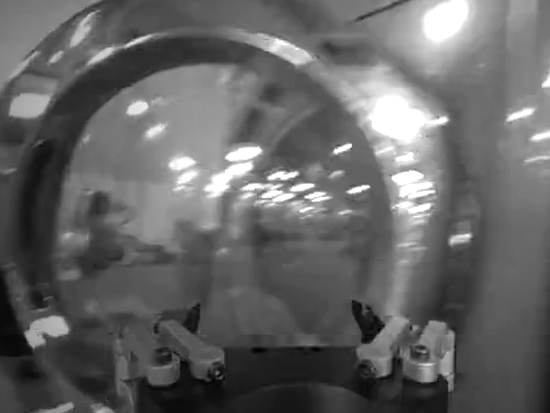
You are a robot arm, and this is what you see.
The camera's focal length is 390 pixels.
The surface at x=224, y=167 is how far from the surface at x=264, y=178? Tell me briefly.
Close to 1.3 inches.
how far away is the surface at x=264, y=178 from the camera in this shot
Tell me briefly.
11.2 inches from the camera.
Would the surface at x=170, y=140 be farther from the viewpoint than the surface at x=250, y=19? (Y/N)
Y
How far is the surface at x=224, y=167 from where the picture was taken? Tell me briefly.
Estimated at 11.6 inches.
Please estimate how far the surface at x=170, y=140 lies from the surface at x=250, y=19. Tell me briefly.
~4.3 inches
